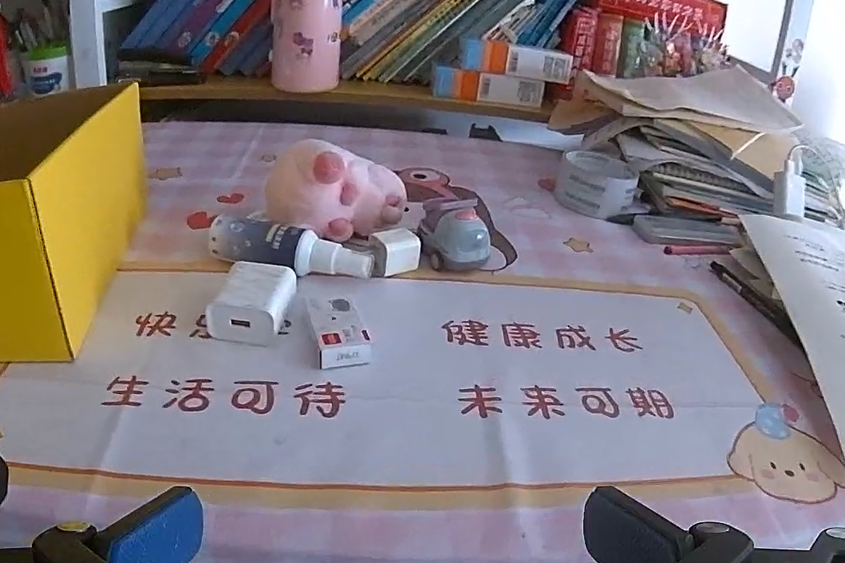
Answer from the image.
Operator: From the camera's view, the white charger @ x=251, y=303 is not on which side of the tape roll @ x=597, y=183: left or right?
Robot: right
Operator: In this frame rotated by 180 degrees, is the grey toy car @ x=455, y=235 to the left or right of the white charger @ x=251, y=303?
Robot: left
